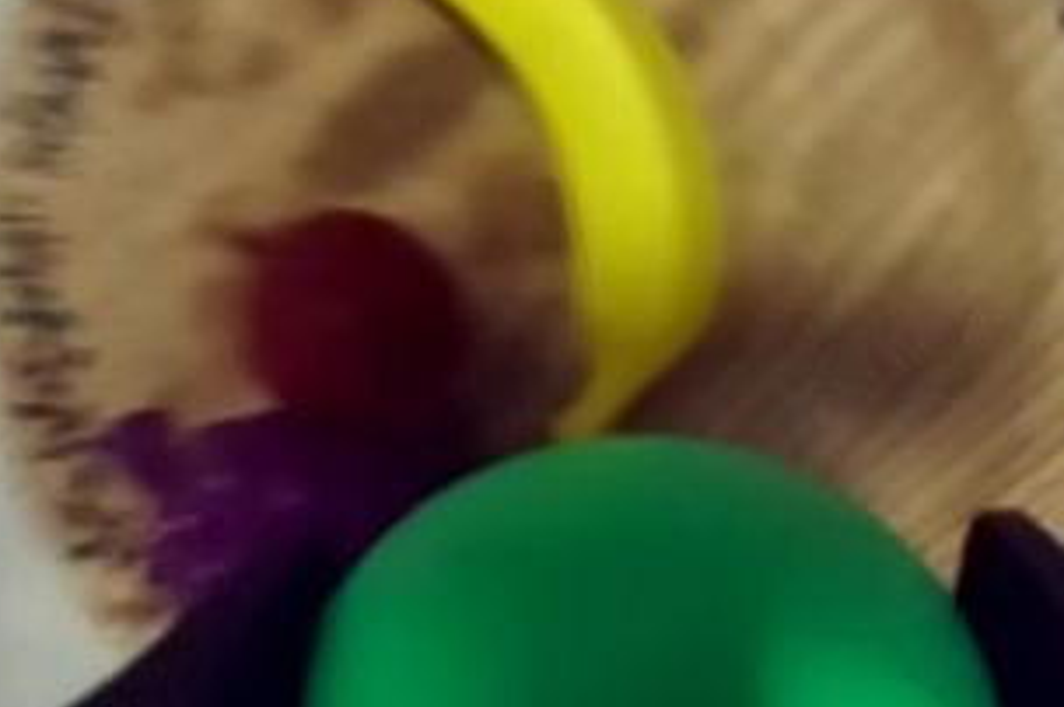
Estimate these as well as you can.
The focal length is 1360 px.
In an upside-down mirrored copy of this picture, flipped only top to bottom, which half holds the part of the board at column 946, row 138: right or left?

right

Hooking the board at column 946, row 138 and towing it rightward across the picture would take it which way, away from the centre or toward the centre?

away from the centre

